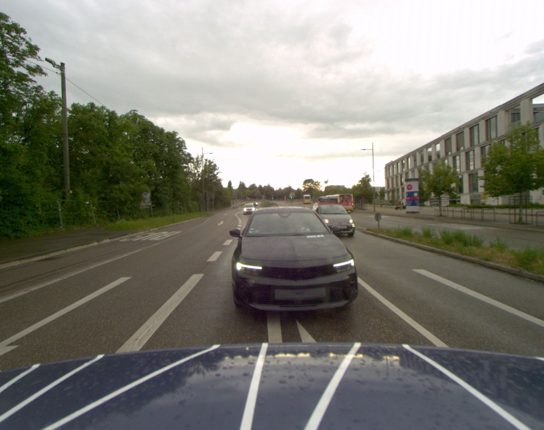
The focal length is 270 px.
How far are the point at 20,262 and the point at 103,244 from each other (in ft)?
14.3

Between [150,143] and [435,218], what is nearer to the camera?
[435,218]

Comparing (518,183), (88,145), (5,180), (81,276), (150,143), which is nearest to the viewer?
(81,276)

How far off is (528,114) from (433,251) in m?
41.1

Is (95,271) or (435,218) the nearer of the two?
(95,271)

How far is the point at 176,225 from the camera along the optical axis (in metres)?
23.2

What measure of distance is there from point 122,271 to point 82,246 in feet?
19.2

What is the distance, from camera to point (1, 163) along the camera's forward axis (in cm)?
1222

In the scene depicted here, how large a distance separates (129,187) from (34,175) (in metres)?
8.31

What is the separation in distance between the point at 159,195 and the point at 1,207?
64.2 ft

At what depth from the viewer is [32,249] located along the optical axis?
10587 mm

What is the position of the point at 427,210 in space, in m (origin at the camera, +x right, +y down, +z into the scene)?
(19.89, -0.60, 35.61)

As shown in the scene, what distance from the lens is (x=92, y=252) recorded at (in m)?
10.9

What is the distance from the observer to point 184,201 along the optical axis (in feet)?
145

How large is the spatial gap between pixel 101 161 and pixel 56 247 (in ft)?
43.3

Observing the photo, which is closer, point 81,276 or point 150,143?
point 81,276

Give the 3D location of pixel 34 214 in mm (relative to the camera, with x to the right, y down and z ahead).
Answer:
(-13367, -35, 15059)

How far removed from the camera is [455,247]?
29.5ft

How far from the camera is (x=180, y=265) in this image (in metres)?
7.86

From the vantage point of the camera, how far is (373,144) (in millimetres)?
40565

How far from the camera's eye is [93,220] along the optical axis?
20.4 metres

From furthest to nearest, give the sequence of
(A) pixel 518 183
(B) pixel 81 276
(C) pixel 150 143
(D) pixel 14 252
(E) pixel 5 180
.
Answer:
1. (C) pixel 150 143
2. (A) pixel 518 183
3. (E) pixel 5 180
4. (D) pixel 14 252
5. (B) pixel 81 276

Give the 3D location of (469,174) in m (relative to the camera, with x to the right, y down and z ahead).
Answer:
(34.47, -7.28, 48.69)
